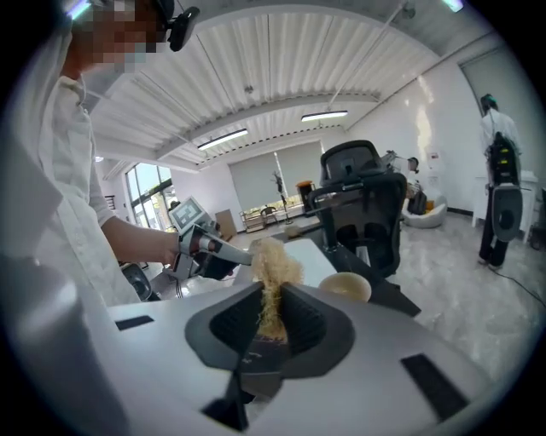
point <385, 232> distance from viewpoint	0.586 m
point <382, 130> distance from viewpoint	2.403 m
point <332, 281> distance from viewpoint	0.284 m
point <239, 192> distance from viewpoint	4.357 m
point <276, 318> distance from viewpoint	0.097 m
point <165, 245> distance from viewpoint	0.208 m
